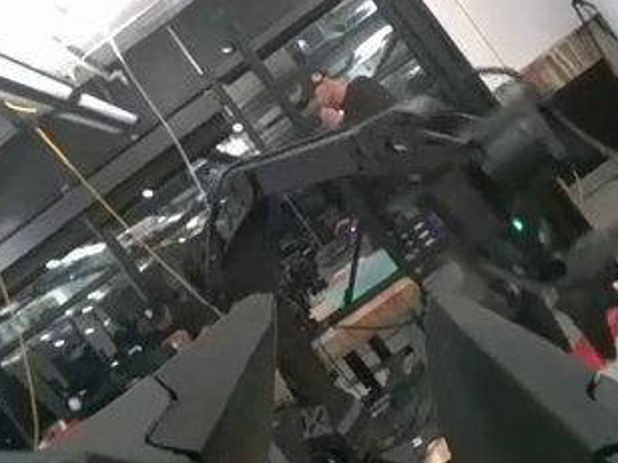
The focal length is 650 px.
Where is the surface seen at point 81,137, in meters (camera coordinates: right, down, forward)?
(-1.602, -0.665, 4.519)

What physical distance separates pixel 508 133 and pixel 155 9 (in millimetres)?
4298

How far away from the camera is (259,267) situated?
70.0cm

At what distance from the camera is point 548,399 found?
0.225 ft

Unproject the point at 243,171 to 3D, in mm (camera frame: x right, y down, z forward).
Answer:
(-67, -62, 661)

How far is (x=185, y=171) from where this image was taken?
4.52 meters

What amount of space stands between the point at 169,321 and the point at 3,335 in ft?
3.88

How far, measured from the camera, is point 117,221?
14.902ft

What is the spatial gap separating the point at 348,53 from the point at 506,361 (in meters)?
4.35

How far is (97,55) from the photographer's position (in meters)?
4.38

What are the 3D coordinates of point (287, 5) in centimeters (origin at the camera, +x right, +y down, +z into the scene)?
(-14.9, -158.7, 448.8)

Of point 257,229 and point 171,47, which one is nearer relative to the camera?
point 257,229

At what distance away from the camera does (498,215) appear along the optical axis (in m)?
0.55

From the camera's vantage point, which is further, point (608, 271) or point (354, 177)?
point (354, 177)

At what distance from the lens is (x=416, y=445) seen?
91.0cm

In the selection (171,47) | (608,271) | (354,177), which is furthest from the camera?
(171,47)

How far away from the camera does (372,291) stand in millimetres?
2144

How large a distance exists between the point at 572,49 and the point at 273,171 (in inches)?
183.34

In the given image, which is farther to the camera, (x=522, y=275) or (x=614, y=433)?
(x=522, y=275)

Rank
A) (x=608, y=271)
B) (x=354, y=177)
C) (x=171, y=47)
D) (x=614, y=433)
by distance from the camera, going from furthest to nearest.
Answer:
(x=171, y=47)
(x=354, y=177)
(x=608, y=271)
(x=614, y=433)

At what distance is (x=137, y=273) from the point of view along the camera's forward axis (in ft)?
14.96

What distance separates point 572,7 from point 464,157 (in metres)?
4.71

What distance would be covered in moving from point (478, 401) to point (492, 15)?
5.23 meters
